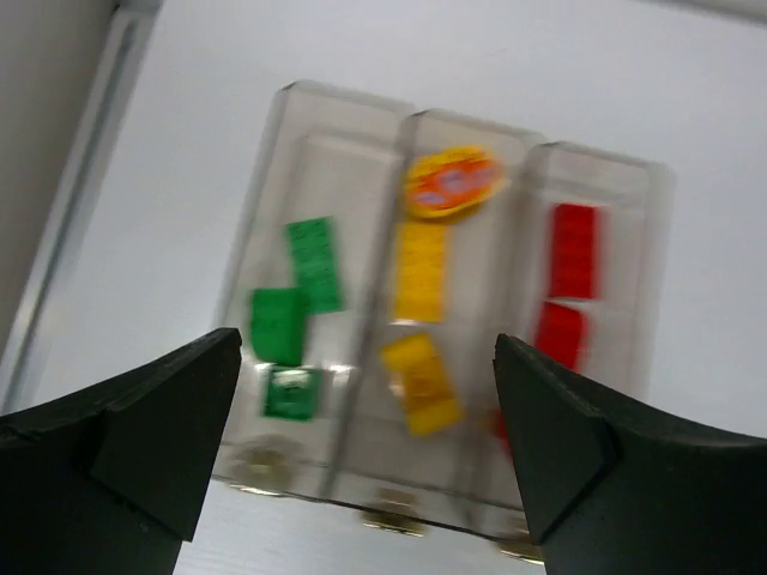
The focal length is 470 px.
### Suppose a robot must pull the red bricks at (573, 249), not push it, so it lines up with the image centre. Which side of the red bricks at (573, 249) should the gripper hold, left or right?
Left.

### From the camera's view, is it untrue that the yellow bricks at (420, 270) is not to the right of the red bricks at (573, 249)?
No.

